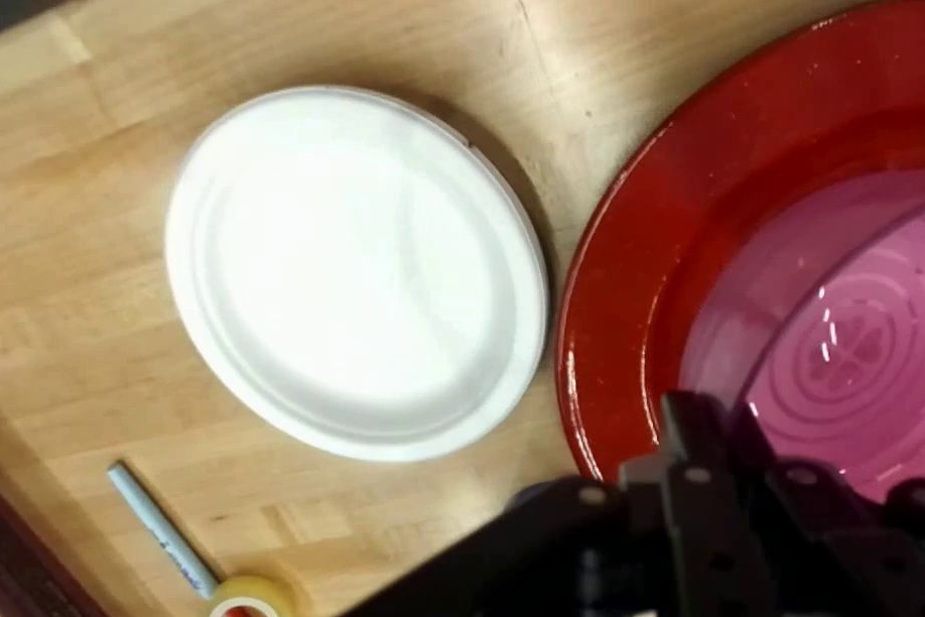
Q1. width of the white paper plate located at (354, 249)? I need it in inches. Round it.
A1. About 6 in

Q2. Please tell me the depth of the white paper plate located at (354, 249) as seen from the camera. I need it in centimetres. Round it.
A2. About 29 cm

